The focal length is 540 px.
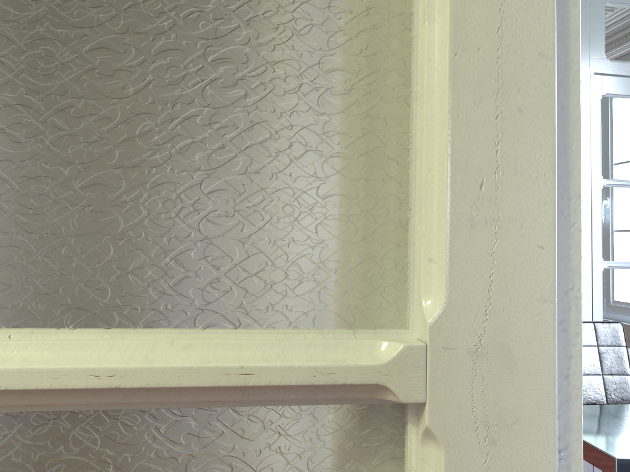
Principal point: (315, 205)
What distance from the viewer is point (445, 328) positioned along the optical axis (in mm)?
296

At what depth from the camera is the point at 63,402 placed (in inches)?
10.7

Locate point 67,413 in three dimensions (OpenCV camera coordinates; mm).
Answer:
(-125, 105, 276)

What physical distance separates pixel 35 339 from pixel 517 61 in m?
0.30

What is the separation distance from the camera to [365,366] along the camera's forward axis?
0.29 metres

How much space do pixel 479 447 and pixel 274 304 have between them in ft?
0.44

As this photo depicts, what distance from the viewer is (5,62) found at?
0.28 metres

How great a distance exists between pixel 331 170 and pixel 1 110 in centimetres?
17

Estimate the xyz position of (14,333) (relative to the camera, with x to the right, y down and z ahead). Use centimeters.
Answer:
(-15, 6, 27)

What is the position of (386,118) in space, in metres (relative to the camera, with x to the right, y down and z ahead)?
(0.04, -0.05, 0.32)

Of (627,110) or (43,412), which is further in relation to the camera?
(627,110)

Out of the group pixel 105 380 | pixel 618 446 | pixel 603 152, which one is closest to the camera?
pixel 105 380

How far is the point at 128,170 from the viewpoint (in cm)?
29

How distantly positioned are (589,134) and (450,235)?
9.60 feet

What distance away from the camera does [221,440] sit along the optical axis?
0.94ft

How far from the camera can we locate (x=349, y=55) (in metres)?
0.31

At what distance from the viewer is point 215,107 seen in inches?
11.7

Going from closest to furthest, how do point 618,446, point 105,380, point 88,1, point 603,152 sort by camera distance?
point 105,380 → point 88,1 → point 618,446 → point 603,152

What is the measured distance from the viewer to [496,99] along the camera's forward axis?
0.31m

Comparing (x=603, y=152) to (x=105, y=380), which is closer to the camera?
(x=105, y=380)

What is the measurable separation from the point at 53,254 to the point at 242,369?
4.5 inches

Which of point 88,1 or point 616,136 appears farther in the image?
point 616,136

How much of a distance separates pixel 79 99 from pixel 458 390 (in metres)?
0.26
